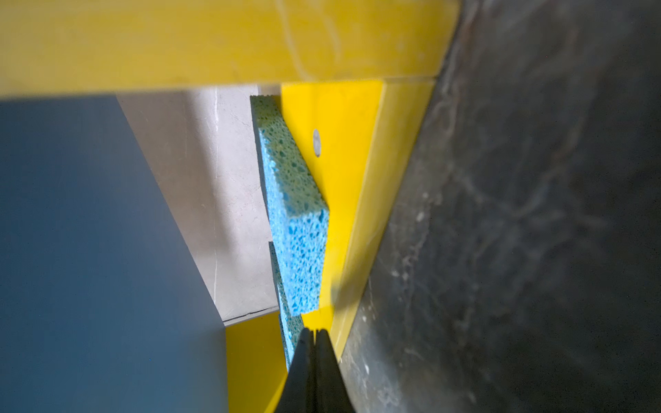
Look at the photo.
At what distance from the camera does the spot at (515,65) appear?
Depth: 0.033 meters.
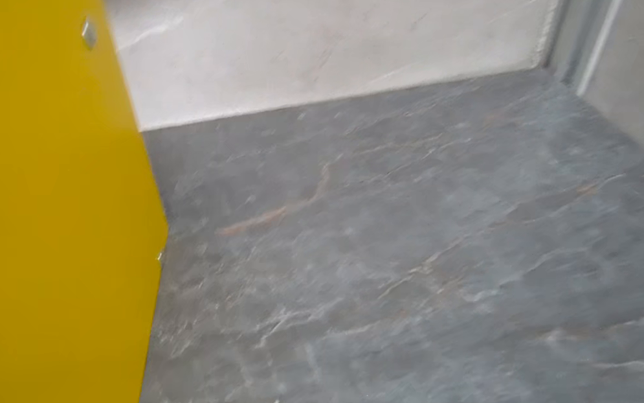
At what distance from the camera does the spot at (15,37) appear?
Depth: 0.131 meters.
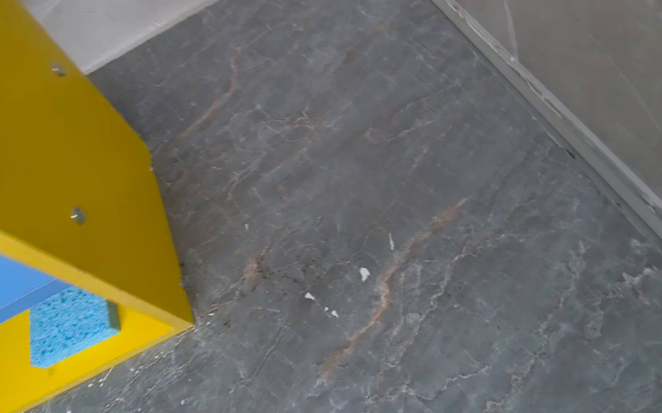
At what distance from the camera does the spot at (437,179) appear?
Depth: 0.350 meters.
